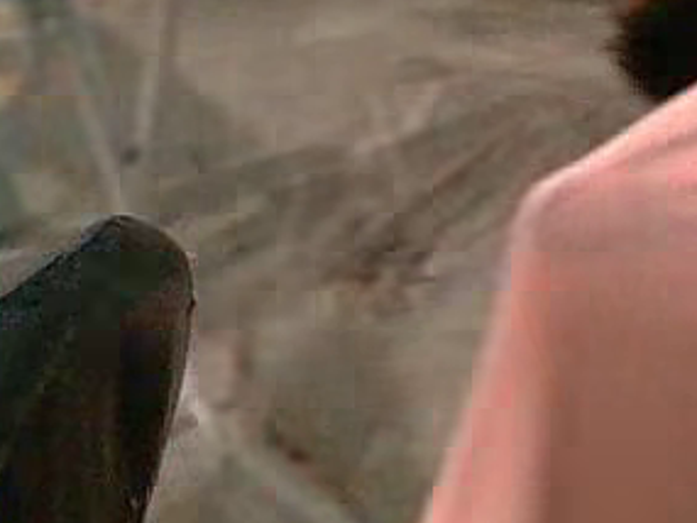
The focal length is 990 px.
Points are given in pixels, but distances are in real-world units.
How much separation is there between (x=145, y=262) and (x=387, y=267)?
1.205 m

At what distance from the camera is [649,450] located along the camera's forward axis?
36.4 cm

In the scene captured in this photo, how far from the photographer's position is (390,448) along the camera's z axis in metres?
1.069

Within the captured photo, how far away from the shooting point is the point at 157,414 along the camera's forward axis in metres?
0.094

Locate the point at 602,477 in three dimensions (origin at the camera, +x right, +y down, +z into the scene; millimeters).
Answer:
(96, 81, 367)

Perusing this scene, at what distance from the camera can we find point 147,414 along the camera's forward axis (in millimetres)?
90

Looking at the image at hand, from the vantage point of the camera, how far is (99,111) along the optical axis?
3.200 feet

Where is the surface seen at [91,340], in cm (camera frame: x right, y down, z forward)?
(-1.9, 0.6, 7.6)

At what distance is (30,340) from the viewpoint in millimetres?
72

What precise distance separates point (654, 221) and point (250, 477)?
0.791m

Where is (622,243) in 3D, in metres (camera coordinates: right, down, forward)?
(0.092, -0.006, 0.325)

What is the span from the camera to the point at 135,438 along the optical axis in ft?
0.288

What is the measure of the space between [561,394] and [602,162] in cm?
8.7

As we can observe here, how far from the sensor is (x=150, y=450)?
0.093 m

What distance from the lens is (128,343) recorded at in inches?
3.29
